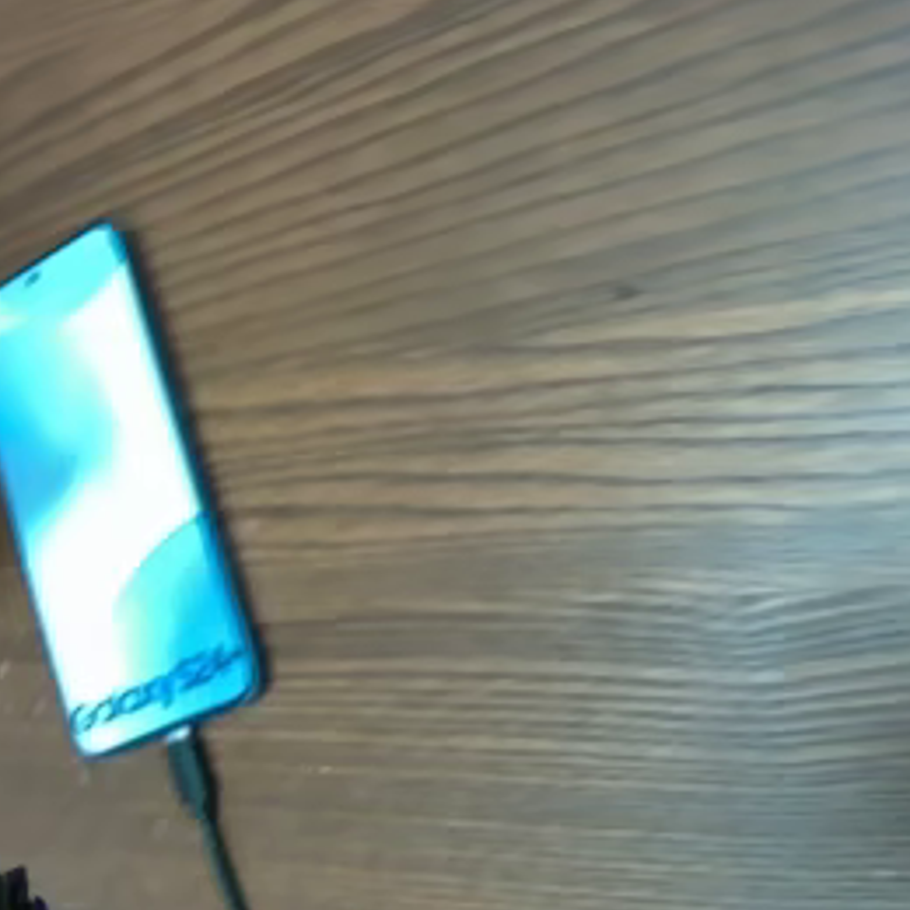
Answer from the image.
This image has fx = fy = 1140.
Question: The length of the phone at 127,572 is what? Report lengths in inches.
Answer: 6.2 in.

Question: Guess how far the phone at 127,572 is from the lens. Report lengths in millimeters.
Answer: 351 mm.

